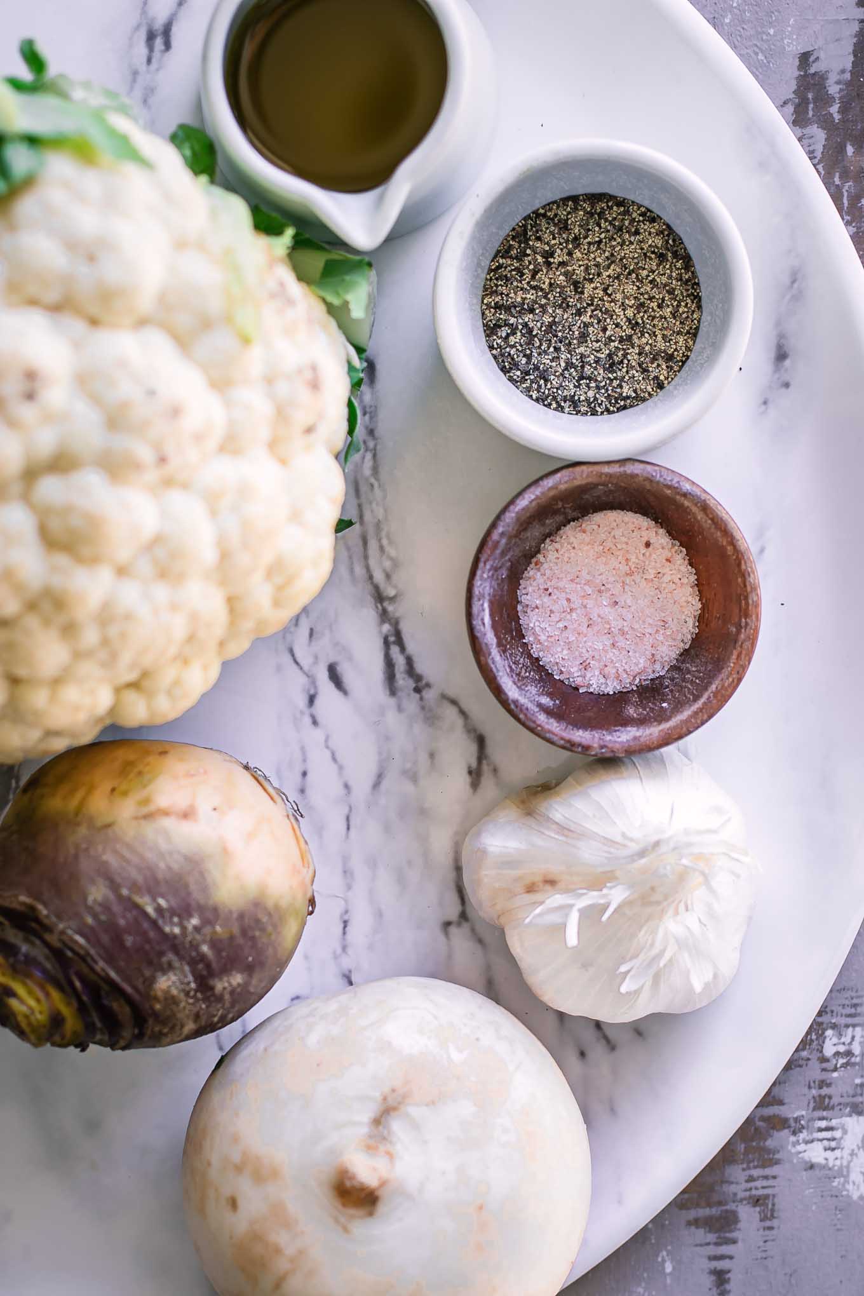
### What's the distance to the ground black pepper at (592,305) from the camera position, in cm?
The depth is 36.6 cm.

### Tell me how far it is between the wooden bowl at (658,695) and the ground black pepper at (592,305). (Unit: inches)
Around 3.3 in.

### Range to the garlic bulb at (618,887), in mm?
352 mm.

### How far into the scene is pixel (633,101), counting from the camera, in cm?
Looks like 37.3 cm.

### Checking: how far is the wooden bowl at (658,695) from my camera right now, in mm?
That's 366 mm.

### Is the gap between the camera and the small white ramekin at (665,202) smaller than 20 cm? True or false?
False

